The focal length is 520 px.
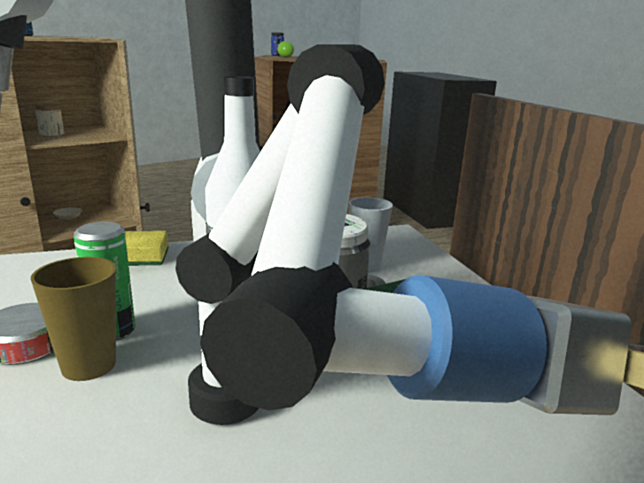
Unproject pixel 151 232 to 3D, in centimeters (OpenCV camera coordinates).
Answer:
(-28.3, -1.5, 85.9)

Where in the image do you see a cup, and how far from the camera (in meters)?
[80,314], 0.505 meters

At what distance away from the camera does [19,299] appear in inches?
27.36

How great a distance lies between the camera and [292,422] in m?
0.49

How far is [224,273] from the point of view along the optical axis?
0.43 m

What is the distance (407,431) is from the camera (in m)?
0.49

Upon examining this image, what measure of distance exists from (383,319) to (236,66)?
456mm

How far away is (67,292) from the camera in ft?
1.61

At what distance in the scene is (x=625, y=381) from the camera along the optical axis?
0.29 m

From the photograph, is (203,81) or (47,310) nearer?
(47,310)

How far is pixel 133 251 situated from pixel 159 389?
1.068ft

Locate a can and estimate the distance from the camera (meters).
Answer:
(14,335), 0.552 meters

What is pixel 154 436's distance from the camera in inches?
18.50

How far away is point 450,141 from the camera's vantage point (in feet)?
8.76

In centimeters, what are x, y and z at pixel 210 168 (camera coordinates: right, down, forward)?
(-13.5, -8.8, 62.9)

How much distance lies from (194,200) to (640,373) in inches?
19.83

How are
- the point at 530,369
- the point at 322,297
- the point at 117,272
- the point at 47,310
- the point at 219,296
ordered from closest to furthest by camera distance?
the point at 322,297, the point at 530,369, the point at 219,296, the point at 47,310, the point at 117,272

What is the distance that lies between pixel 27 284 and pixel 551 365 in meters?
0.71

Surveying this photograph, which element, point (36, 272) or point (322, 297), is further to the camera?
point (36, 272)
